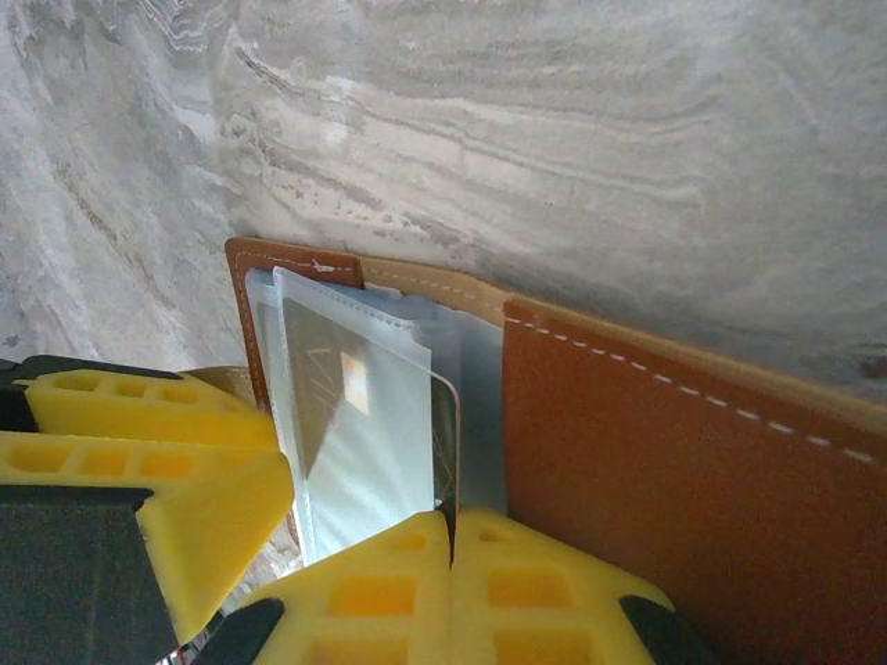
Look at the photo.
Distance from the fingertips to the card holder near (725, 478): 1.9 in.
